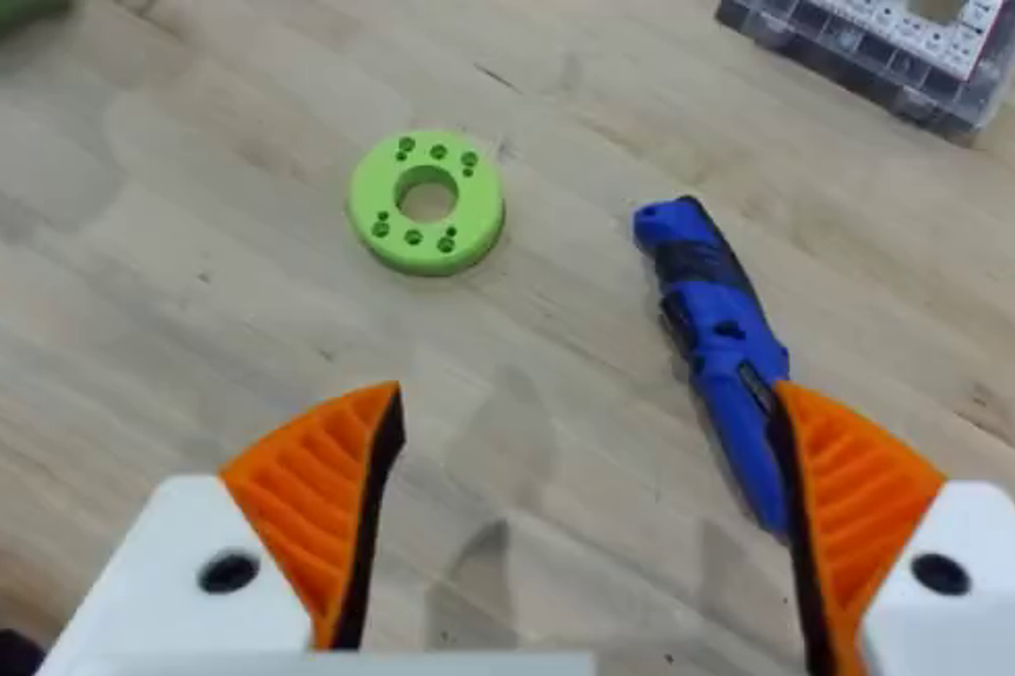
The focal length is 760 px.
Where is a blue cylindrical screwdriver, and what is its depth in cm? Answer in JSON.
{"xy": [720, 342], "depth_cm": 41.3}
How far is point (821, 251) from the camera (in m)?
0.480
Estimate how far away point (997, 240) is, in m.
0.495
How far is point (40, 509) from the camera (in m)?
0.395
